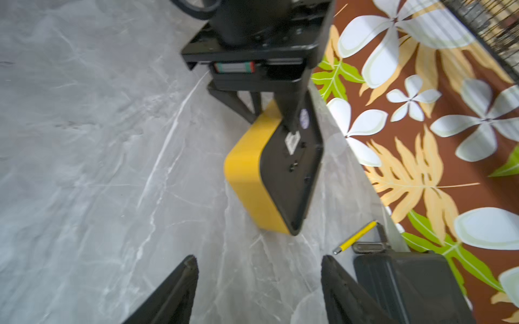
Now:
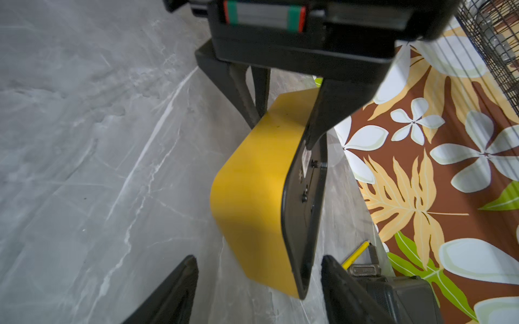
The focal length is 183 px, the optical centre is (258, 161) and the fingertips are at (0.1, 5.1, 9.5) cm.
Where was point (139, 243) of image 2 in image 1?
[161, 224]
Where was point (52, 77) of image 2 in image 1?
[93, 115]
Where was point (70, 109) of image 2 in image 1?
[106, 135]
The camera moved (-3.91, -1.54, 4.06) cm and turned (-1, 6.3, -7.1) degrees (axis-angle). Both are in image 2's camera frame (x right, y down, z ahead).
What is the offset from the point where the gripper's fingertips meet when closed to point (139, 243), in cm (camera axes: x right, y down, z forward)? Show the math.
Match in image 1: (161, 224)
Lens distortion: small
Corrected for the turn = (161, 224) rotated by (1, -6.3, 7.1) degrees = (127, 210)
Parallax in y = 210 - 243 = -33 px
Pixels from centre = 210 - 161 = 49 px
Depth = (focal length × move down - pixels from centre × move ahead) / parallax = (183 × (-1.54) - 49 × 4.06) / (-33) = (-281.82 - 198.94) / (-33) = -480.76 / (-33) = 14.6 cm
Right of the camera ≈ -9.5 cm
Down from the camera ≈ 6.2 cm
From the fingertips = (right, down, depth) - fingertips = (-9.5, 6.2, 14.6) - (0.1, 5.1, 9.5) = (-9.6, 1.1, 5.1) cm
Between the fingers? no
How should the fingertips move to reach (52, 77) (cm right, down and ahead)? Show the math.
Match in image 1: (93, 115)
Lens distortion: small
Corrected for the turn = (93, 115) rotated by (1, -6.3, 7.1) degrees = (60, 82)
Parallax in x = 60 - 52 = 8 px, too small to triangulate
Depth by eye ≈ 14.6 cm
Right of the camera ≈ -16.5 cm
Down from the camera ≈ -6.3 cm
From the fingertips = (right, down, depth) - fingertips = (-16.5, -6.3, 14.6) - (0.1, 5.1, 9.5) = (-16.6, -11.4, 5.1) cm
Between the fingers? no
